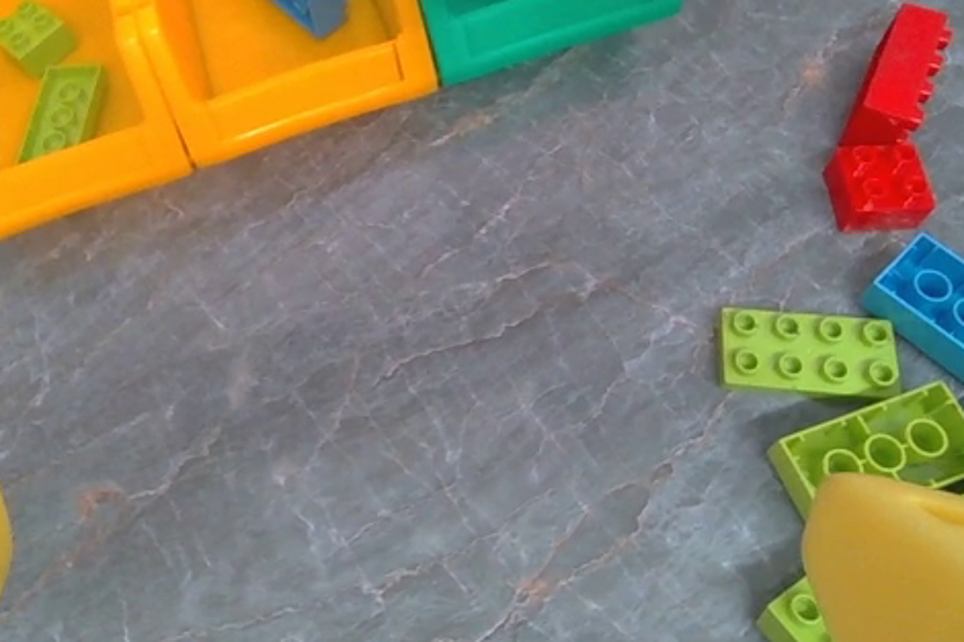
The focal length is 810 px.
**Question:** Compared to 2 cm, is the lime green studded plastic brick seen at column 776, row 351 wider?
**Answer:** yes

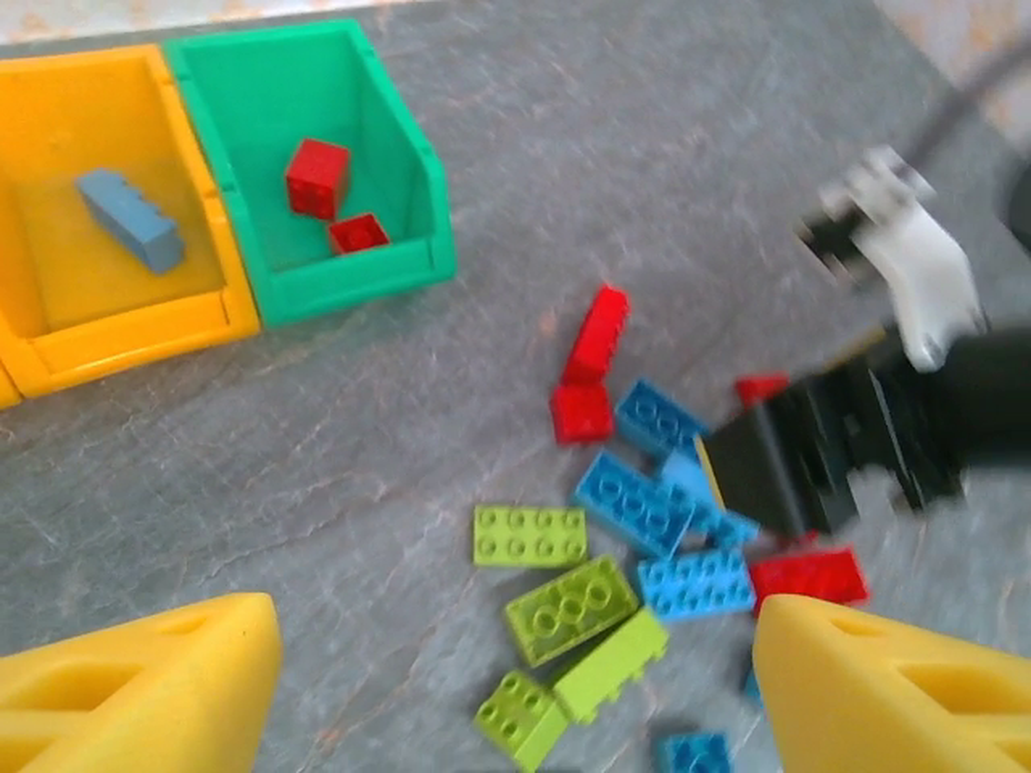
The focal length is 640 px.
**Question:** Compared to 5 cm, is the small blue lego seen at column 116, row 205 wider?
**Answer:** no

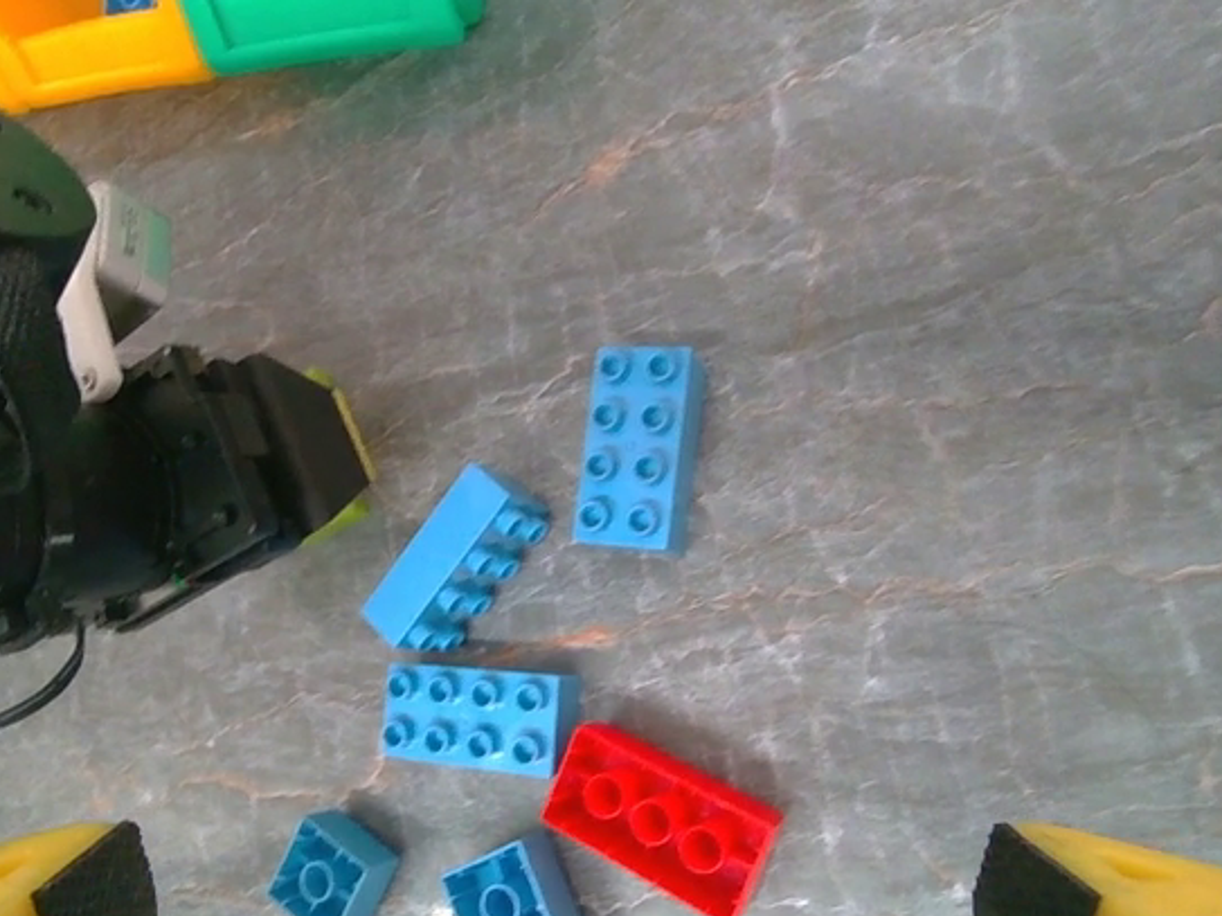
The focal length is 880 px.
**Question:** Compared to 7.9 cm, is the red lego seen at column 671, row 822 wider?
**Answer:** no

